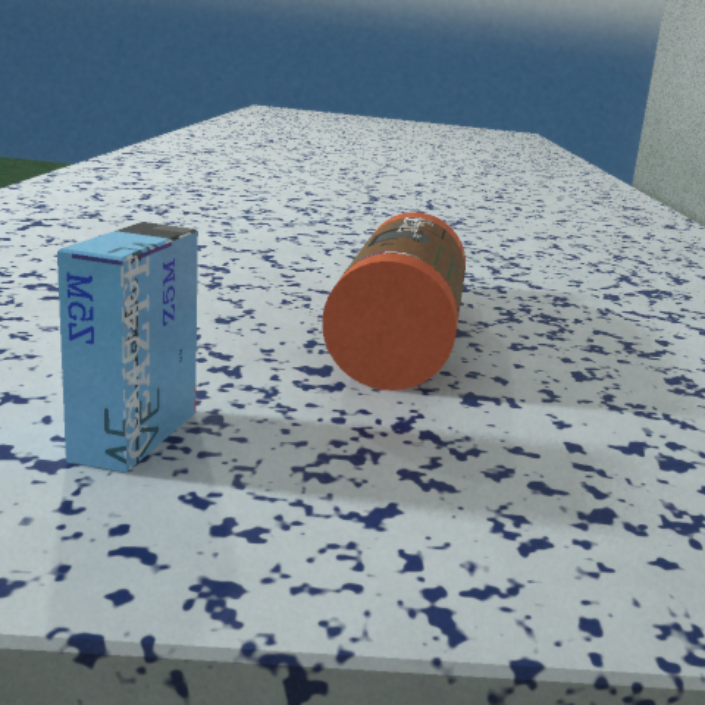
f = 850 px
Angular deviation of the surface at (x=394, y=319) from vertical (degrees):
0
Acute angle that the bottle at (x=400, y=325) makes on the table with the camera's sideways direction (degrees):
81
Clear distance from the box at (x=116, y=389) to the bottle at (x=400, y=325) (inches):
2
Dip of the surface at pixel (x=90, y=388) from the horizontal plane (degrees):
90
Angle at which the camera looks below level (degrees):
19
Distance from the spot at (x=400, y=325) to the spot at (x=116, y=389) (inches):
5
